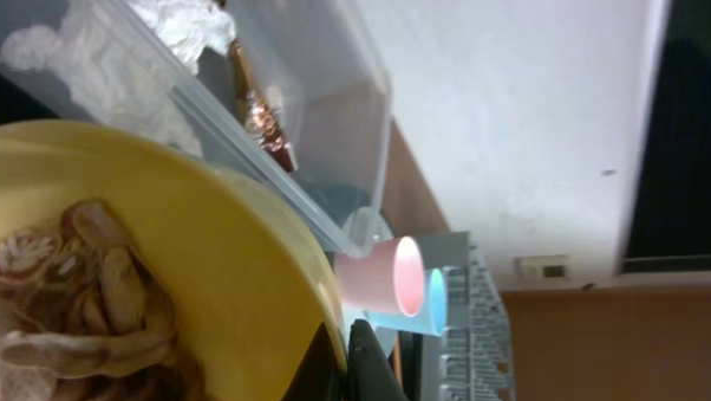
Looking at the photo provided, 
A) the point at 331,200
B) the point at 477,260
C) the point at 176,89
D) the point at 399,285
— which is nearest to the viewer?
the point at 176,89

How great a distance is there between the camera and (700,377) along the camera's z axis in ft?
3.116

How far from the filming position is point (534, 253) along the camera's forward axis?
1.002m

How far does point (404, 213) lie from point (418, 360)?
0.773ft

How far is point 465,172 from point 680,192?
415 mm

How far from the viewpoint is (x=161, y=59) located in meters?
0.136

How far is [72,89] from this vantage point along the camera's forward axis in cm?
19.0

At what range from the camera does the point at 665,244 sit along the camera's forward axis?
2.973 feet

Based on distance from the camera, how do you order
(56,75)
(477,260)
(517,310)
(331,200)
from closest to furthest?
(56,75), (331,200), (477,260), (517,310)

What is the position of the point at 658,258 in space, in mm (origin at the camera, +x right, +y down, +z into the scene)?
(756, 145, 959)

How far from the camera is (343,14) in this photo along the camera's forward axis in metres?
0.303

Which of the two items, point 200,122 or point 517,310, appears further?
point 517,310

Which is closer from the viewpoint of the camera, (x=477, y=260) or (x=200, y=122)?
(x=200, y=122)

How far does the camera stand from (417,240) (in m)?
0.671

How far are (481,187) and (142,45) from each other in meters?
0.758

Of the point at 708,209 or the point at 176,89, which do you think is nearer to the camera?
the point at 176,89

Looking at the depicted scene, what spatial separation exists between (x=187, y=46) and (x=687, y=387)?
1292 millimetres

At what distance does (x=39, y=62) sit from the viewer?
0.559ft

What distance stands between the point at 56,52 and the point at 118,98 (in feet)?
0.111

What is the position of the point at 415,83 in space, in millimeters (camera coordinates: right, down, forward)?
(95, -186, 615)

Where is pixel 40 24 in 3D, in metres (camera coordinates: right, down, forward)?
(-0.139, -0.078, 0.166)

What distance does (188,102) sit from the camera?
0.494 feet

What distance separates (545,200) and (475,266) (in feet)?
0.740
